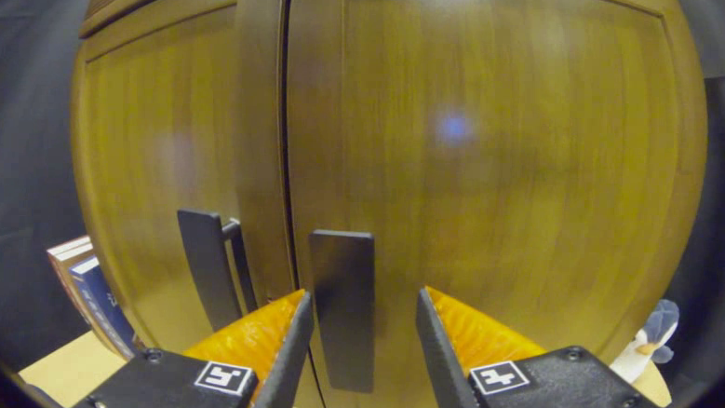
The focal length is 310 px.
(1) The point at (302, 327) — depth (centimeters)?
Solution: 12.6
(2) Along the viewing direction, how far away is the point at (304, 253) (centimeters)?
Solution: 18.1
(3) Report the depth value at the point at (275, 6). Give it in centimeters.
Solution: 13.1
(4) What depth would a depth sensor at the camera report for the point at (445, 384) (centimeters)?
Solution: 8.1
